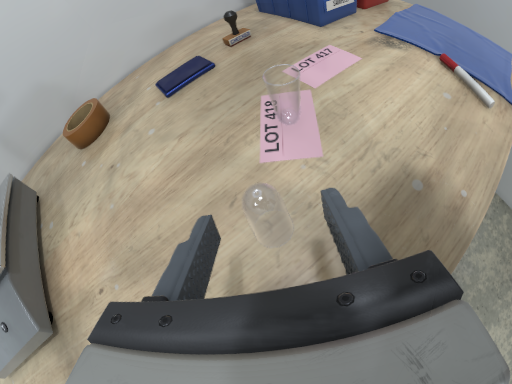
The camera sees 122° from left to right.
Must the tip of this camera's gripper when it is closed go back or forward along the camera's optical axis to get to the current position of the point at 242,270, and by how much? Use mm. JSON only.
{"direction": "forward", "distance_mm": 79}

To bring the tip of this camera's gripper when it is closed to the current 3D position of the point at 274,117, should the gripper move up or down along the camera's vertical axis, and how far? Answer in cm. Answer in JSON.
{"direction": "up", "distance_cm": 11.7}

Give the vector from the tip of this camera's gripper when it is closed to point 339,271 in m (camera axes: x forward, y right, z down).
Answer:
(0.057, 0.071, 0.060)

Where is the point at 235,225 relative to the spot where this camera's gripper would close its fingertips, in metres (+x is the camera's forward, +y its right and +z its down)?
(0.105, -0.030, 0.021)

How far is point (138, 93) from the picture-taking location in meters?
0.456

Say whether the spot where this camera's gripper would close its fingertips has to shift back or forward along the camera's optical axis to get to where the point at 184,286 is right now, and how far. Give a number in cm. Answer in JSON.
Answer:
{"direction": "back", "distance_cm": 5.7}

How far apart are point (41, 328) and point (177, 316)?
1.156ft

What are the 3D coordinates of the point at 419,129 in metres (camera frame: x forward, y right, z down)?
(0.259, 0.215, -0.082)

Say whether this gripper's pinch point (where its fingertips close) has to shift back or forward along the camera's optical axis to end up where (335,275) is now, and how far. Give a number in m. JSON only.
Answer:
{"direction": "forward", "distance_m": 0.056}

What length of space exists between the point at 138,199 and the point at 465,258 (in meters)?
1.360

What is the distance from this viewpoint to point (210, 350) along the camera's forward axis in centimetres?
4.8

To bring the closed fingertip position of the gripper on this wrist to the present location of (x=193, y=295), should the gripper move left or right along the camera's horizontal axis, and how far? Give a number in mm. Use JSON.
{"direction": "left", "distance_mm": 36}

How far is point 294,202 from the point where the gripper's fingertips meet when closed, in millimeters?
107

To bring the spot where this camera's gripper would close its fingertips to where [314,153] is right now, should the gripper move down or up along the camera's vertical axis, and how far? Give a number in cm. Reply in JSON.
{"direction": "up", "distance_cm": 6.1}

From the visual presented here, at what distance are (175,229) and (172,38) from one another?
55.4cm

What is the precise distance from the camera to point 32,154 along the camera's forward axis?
18.21 inches

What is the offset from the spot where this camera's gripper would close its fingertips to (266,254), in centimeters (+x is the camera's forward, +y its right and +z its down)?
(8.2, 0.3, 4.7)

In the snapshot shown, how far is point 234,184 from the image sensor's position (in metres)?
0.282

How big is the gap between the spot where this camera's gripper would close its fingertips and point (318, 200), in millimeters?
113

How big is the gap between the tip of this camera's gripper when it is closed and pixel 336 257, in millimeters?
106
